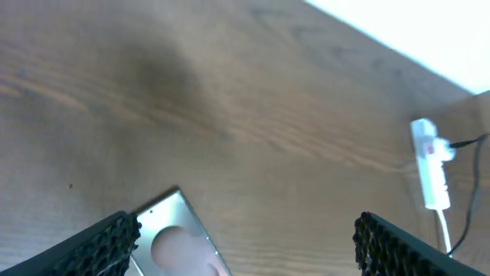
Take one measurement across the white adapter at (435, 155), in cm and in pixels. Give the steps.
True size ≈ 20.3 cm
Opposite edges: (429, 119), (445, 208)
Size in the image = √((445 − 429)² + (208 − 119)²) = 90 px
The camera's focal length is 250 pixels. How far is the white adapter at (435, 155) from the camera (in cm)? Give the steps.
Depth = focal length × true size / size in the image = 250 × 20.3 / 90 = 56.4 cm
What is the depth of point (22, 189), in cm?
23.6
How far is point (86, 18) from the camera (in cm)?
30.6
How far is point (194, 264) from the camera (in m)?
0.290
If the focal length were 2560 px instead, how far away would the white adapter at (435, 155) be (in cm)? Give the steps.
Depth = focal length × true size / size in the image = 2560 × 20.3 / 90 = 577.4 cm
